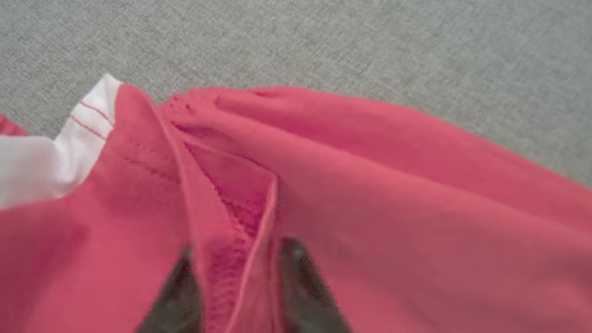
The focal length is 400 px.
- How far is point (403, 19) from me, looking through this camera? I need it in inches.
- 6.6in
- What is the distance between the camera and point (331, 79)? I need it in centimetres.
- 15.3cm
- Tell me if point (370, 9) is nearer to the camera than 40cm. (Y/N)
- Y
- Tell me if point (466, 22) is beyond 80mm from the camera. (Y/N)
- Y
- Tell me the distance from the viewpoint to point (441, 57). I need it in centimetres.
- 15.3cm
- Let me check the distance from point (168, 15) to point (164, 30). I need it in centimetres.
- 0.9cm
